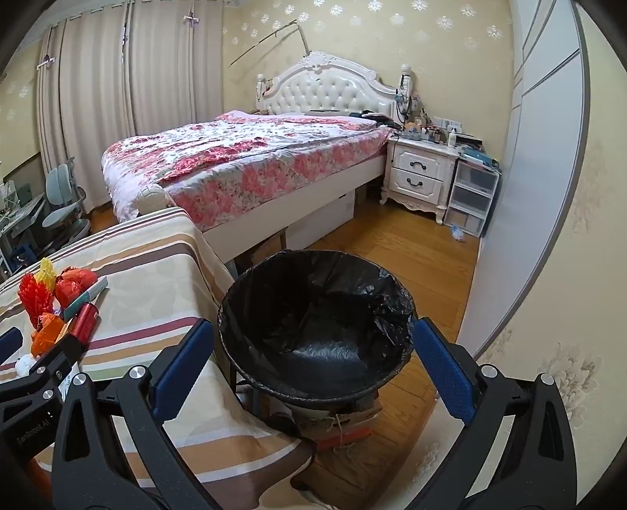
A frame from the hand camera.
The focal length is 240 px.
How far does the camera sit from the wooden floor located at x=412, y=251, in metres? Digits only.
1.380
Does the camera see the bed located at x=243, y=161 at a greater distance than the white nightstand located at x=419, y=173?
No
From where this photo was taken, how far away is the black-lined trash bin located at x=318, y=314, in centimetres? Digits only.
43.1
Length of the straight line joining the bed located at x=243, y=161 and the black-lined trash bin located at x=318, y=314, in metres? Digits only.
0.637
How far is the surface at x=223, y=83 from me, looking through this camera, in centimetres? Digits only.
255.3
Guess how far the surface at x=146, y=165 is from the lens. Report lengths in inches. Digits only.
29.7
